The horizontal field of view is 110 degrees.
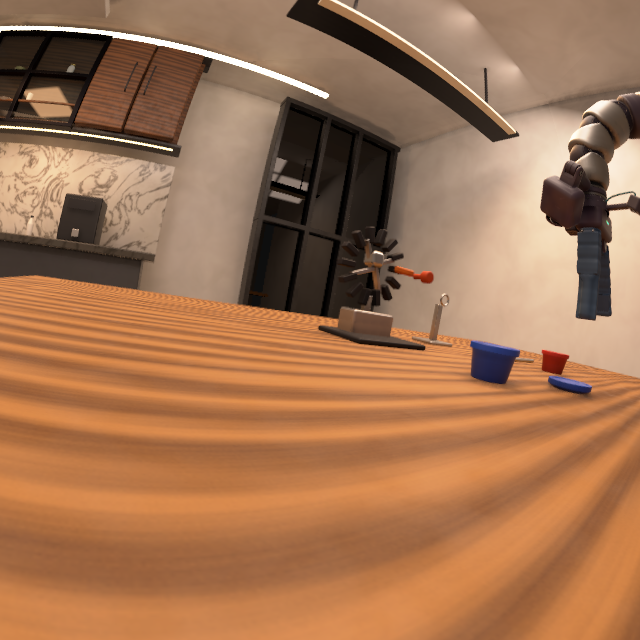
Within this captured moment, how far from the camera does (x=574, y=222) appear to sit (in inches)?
15.48

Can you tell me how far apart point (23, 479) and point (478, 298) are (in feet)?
10.45

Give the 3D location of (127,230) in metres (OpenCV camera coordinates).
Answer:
(-1.754, -0.816, 2.613)

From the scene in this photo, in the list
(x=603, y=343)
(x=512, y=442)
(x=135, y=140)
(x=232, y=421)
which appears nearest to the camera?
(x=232, y=421)

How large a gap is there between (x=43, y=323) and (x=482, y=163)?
3.61 meters

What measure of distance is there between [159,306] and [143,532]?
0.61 metres

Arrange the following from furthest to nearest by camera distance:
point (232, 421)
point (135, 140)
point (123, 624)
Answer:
point (135, 140)
point (232, 421)
point (123, 624)

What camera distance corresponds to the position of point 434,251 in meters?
3.38

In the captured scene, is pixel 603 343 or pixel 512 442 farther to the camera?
pixel 603 343

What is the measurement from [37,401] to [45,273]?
2735 mm

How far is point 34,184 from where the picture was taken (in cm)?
207.7

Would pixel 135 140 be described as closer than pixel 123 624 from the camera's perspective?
No

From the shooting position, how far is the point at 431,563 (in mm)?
74

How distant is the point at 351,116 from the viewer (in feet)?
11.25

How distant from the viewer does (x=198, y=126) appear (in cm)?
298.2

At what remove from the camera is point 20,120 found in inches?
64.46

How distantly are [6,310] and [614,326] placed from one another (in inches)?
111.04

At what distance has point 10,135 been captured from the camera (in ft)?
6.49

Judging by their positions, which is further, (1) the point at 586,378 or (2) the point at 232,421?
(1) the point at 586,378

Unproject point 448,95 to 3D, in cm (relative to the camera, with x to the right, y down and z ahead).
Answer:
(91.3, -159.5, 187.1)

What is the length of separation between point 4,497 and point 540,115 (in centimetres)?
362.2

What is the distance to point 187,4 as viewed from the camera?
5.504 feet

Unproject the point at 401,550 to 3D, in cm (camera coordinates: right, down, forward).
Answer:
(2.4, 6.8, 8.0)
